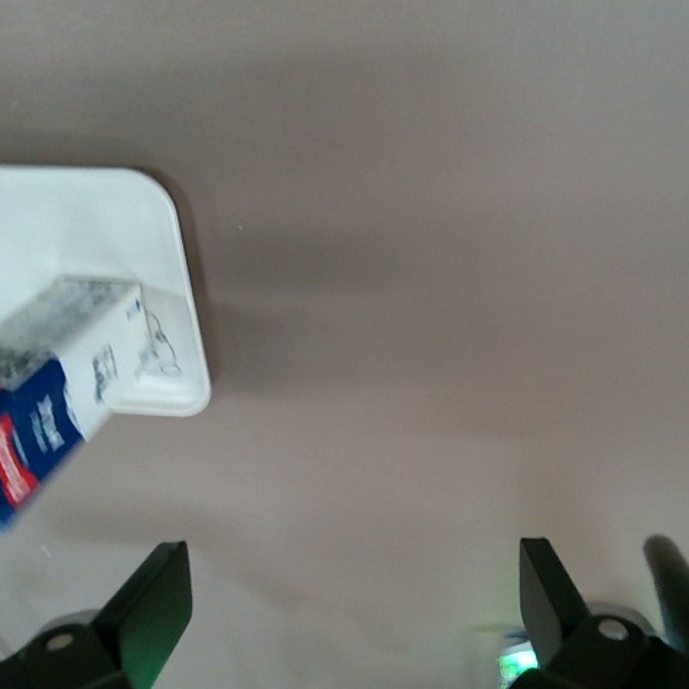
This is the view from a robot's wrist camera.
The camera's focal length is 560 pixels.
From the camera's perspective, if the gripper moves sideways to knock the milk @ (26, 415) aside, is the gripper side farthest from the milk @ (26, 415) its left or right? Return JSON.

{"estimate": "right"}

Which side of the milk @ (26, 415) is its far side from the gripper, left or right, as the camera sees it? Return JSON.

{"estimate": "left"}

